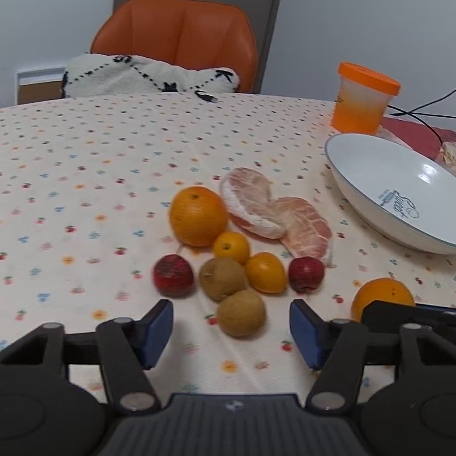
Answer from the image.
1. A hand sweeping in sideways from the right side of the frame would come level with which one first, the orange-lidded cup or the small brown round fruit at (240, 315)?
the orange-lidded cup
2. If this photo were converted to a disparity image with closer points shown lighter, which would be darker, the small brown round fruit at (240, 315) or the orange-lidded cup?
the orange-lidded cup
3. One statement says the orange-lidded cup is right of the image centre; another says it is left. Which should be accepted, the second or the first?
the first
4. If a torch held at the camera lights two identical objects, which ends up lit more weakly, the small brown round fruit at (240, 315) or the orange-lidded cup?
the orange-lidded cup
